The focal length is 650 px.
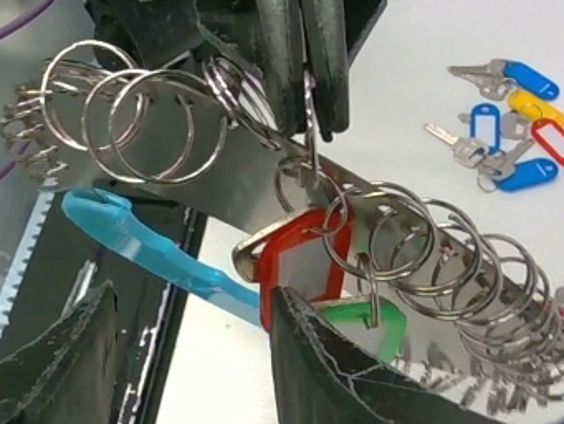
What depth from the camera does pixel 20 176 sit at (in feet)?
1.709

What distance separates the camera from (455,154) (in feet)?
1.718

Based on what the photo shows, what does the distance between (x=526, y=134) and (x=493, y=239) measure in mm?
103

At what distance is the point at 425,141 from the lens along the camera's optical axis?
1.751 feet

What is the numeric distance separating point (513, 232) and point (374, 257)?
359 mm

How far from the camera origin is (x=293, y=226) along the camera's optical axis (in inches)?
5.52

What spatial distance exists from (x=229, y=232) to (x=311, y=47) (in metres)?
0.378

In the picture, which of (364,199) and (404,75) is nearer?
(364,199)

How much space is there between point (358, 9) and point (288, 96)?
0.062 metres

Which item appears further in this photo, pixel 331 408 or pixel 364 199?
pixel 364 199

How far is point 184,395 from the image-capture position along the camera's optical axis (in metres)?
0.427

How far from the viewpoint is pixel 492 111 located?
542 mm

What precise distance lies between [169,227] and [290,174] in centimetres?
37.2

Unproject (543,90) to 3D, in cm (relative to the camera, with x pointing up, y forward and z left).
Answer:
(9.8, 55.3, -20.9)

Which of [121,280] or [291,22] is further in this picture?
[121,280]

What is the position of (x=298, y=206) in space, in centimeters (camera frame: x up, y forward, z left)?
(0.1, 13.9, -0.3)

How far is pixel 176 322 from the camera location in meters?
0.454

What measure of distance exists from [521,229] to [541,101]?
4.73 inches

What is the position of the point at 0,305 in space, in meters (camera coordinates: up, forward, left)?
(-0.070, 0.458, 0.209)

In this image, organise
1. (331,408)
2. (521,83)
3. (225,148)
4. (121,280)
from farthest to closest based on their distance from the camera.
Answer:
(521,83) → (121,280) → (225,148) → (331,408)

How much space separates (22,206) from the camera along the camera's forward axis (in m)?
0.505

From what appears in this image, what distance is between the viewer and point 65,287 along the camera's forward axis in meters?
0.465

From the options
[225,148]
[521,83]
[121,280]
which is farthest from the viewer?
[521,83]
